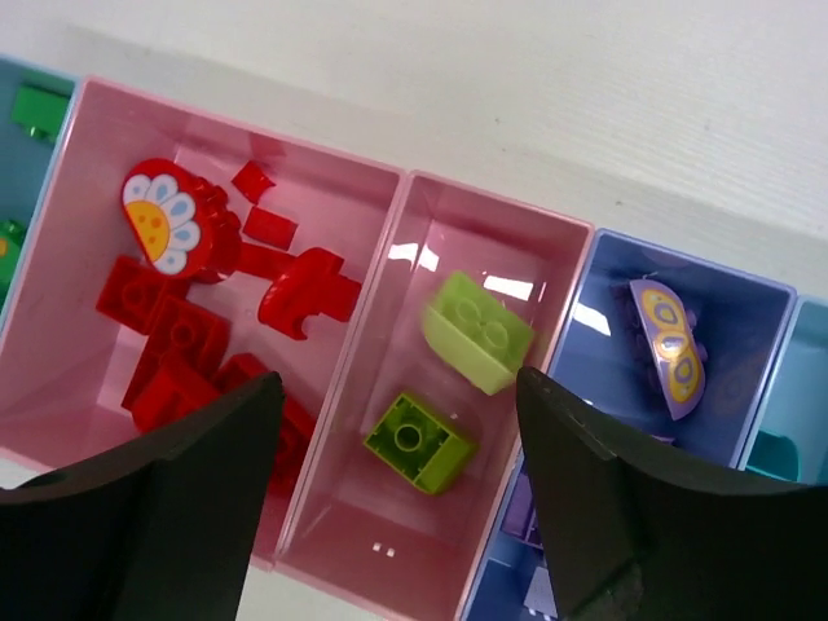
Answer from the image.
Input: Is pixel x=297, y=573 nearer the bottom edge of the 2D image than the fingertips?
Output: Yes.
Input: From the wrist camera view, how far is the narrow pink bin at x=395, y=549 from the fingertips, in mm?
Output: I estimate 125 millimetres.
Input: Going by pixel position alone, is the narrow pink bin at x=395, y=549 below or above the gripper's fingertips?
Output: The narrow pink bin at x=395, y=549 appears below the gripper's fingertips in the picture.
